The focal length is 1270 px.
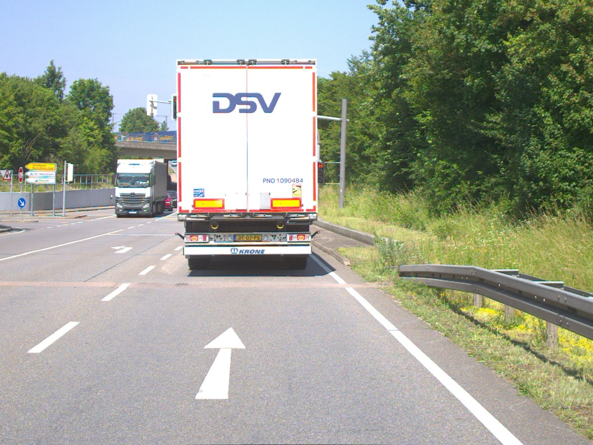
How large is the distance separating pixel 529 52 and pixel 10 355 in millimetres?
23326

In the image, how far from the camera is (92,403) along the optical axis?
927 cm

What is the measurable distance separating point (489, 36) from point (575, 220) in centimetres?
1059

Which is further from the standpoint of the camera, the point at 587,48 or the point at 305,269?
the point at 587,48

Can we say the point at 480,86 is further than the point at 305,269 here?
Yes

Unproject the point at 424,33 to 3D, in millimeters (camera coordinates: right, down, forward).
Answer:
(4841, -7101, 47970)

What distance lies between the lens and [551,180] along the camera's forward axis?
2928cm

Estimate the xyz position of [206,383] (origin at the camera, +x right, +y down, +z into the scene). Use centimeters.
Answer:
(-73, 129, 1026)

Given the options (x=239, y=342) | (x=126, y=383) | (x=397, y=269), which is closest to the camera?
(x=126, y=383)

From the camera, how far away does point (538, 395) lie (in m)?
9.58

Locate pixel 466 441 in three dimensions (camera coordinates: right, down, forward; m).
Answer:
(1.04, 1.33, 7.79)

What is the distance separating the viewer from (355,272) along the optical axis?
25179mm

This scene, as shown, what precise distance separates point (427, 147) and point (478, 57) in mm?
14943

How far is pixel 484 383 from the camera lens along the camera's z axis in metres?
10.3

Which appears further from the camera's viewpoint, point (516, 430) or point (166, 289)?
point (166, 289)

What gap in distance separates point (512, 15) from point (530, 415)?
26380 millimetres

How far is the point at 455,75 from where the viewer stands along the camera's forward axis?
128 ft

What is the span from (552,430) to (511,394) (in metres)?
1.57

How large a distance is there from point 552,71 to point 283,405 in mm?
22166

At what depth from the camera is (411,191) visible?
52360mm

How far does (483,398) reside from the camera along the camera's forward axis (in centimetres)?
945

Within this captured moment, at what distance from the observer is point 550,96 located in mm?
30744

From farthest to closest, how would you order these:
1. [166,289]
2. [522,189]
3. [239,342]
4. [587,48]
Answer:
1. [522,189]
2. [587,48]
3. [166,289]
4. [239,342]
